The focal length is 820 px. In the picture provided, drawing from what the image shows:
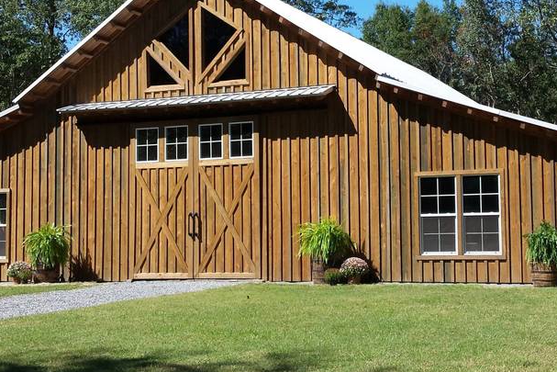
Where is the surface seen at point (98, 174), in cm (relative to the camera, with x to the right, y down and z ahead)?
(-401, -27, 1859)

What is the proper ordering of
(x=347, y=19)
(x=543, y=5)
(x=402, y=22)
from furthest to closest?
(x=402, y=22)
(x=347, y=19)
(x=543, y=5)

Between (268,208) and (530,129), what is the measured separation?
565cm

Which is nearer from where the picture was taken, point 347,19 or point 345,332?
point 345,332

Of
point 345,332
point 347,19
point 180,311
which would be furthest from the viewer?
point 347,19

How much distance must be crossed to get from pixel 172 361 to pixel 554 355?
11.5ft

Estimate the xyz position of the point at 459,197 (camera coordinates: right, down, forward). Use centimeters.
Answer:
(344, 23, 1541)

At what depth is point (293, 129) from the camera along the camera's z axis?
1688cm

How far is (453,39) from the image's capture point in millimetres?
43776

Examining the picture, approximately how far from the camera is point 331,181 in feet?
54.4

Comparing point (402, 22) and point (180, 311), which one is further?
point (402, 22)

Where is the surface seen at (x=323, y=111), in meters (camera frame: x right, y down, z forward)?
(0.92, -1.52, 16.62)

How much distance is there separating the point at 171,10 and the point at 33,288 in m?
6.61

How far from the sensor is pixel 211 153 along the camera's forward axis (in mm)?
17659

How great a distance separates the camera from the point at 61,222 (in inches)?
746

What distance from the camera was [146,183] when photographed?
1812 cm

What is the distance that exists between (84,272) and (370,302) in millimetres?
8738

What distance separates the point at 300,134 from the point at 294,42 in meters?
1.95

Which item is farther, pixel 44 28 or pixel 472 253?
pixel 44 28

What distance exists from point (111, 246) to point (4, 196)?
10.3 feet

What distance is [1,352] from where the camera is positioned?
843 cm

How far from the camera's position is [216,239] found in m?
17.6

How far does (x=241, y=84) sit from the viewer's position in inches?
684
